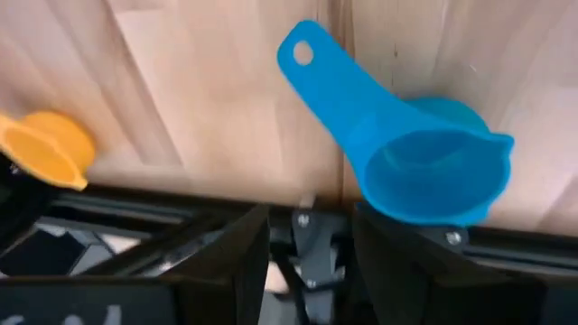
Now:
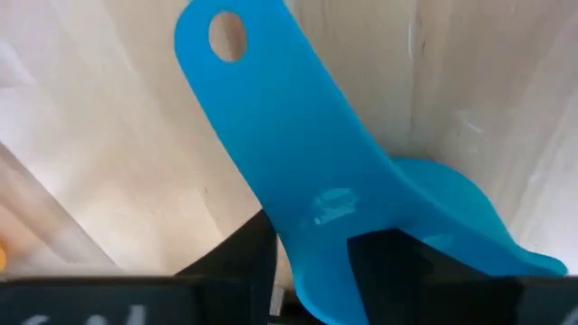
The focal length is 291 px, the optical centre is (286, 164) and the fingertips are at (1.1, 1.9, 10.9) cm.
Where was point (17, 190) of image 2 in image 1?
[123, 88]
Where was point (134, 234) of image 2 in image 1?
[207, 138]
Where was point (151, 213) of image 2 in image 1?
[229, 120]
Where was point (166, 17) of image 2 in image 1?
out of view
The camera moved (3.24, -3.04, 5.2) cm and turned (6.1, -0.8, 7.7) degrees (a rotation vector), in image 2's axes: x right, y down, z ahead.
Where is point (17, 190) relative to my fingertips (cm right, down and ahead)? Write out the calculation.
Same point in image 1: (123, 88)
Lens distortion: small
Without the rotation = (123, 88) rotated by (-6.1, 0.8, -7.7) degrees = (125, 142)
Disparity in x = 125 - 17 = 108 px
Pixels from centre = 125 - 286 = -161 px
Depth = (focal length * move right - pixels from centre * move ahead) / disparity = (291 * 3.24 - (-161) * 5.2) / 108 = (942.84 - (-837.2)) / 108 = 1780.04 / 108 = 16.5 cm
Right of the camera ~ -15.5 cm
Down from the camera ~ 1.5 cm
From the fingertips = (right, down, depth) - fingertips = (-15.5, 1.5, 16.5) - (1.1, 1.9, 10.9) = (-16.6, -0.4, 5.6) cm
Between the fingers? no
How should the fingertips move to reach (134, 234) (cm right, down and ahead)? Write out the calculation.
Same point in image 1: (207, 138)
Lens distortion: small
Without the rotation = (207, 138) rotated by (-6.1, 0.8, -7.7) degrees = (211, 179)
Disparity in x = 211 - 134 = 77 px
Pixels from centre = 211 - 286 = -75 px
Depth = (focal length * move right - pixels from centre * move ahead) / disparity = (291 * 3.24 - (-75) * 5.2) / 77 = (942.84 - (-390)) / 77 = 1332.84 / 77 = 17.3 cm
Right of the camera ~ -9.2 cm
Down from the camera ~ 4.2 cm
From the fingertips = (right, down, depth) - fingertips = (-9.2, 4.2, 17.3) - (1.1, 1.9, 10.9) = (-10.3, 2.3, 6.4) cm
Between the fingers? no
